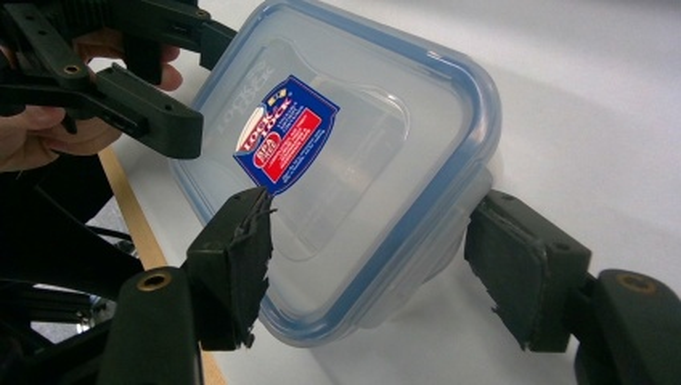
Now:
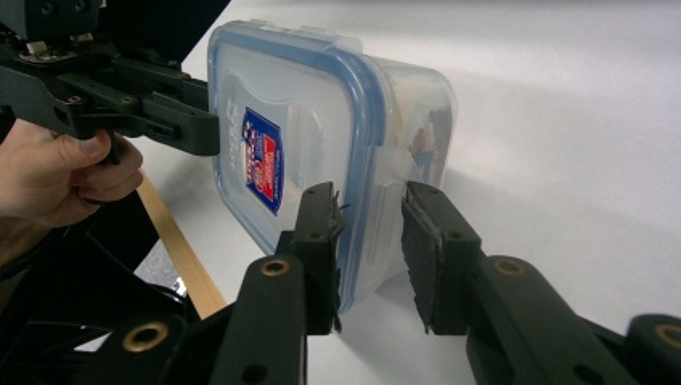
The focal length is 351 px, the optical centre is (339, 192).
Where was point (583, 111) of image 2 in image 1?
[614, 154]
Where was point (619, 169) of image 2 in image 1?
[647, 237]
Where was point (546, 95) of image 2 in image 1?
[572, 124]
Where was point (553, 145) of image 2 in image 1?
[572, 190]
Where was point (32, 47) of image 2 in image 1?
out of view
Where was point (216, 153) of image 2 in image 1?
moved
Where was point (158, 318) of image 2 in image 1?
on the gripper
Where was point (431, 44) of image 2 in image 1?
[440, 30]
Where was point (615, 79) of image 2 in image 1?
[660, 120]
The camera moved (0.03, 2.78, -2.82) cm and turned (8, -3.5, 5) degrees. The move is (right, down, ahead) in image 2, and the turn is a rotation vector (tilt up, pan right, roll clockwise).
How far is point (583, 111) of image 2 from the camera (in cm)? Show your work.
Same point in image 1: (614, 154)
Lens distortion: small
Corrected for the turn = (614, 154) rotated by (-8, 3.5, -5) degrees = (645, 177)
Parallax in y = 177 - 111 = 66 px
Pixels from centre = 177 - 192 = -15 px
Depth = (focal length * move down - pixels from centre * move ahead) / parallax = (351 * 2.78 - (-15) * (-2.82)) / 66 = (975.78 - 42.3) / 66 = 933.48 / 66 = 14.1 cm
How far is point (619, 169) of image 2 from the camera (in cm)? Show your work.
Same point in image 1: (647, 237)
Lens distortion: small
Corrected for the turn = (647, 237) rotated by (-8, 3.5, -5) degrees = (701, 262)
Parallax in y = 262 - 169 = 93 px
Pixels from centre = 262 - 192 = 70 px
Depth = (focal length * move down - pixels from centre * move ahead) / parallax = (351 * 2.78 - 70 * (-2.82)) / 93 = (975.78 - (-197.4)) / 93 = 1173.18 / 93 = 12.6 cm
